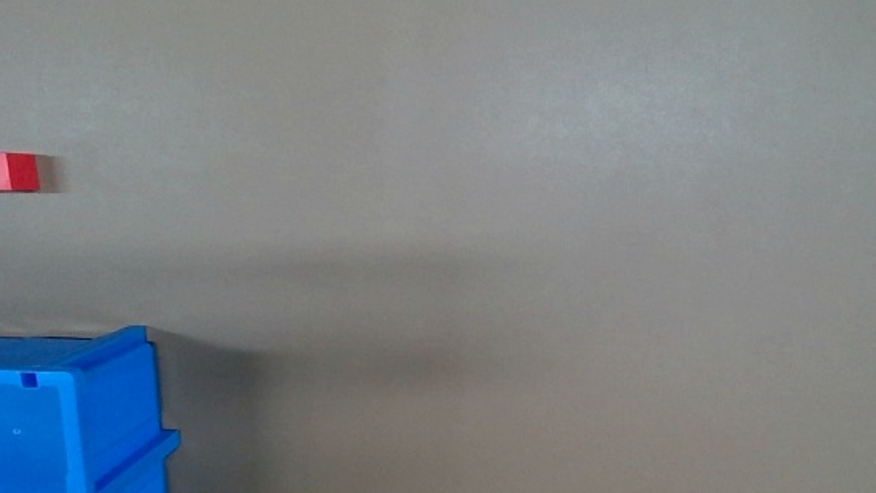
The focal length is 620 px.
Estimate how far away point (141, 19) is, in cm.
58.0
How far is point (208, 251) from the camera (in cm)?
62.7
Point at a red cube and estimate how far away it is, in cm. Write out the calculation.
Position in the image: (11, 173)
Opposite edges: (12, 152), (12, 192)
Apparent size = 192 - 152 = 40 px
Physical size ≈ 3.8 cm
Depth = focal length * physical size / apparent size = 620 * 3.8 / 40 = 58.9 cm
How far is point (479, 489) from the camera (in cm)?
67.0
